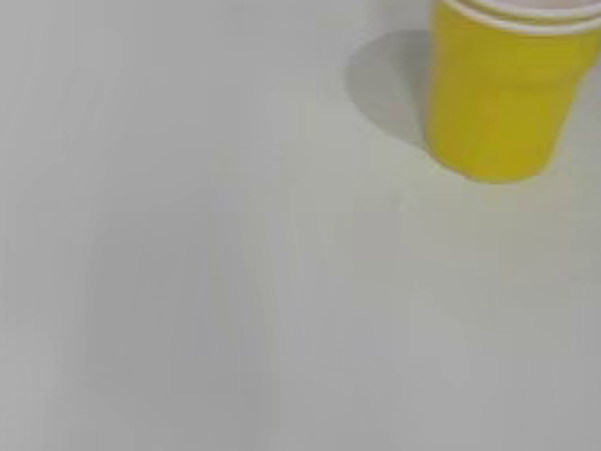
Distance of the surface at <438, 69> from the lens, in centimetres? Somewhere near 41.5cm.
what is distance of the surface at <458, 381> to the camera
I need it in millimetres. Close to 362mm.
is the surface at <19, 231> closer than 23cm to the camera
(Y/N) N
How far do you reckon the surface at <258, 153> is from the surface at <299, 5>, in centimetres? 10.2cm or so.
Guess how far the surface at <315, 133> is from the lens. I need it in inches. Maybe 17.6in.
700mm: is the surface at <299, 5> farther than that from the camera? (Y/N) N
